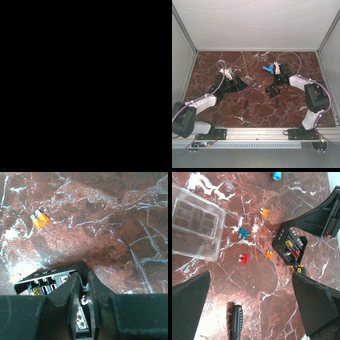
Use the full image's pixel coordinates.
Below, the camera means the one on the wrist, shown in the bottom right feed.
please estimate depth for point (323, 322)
Around 8.4 centimeters

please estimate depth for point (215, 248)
Around 20.4 centimeters

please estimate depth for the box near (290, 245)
Around 32.8 centimeters

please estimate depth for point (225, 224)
Around 24.3 centimeters

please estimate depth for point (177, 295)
Around 8.4 centimeters

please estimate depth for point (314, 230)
Around 31.1 centimeters

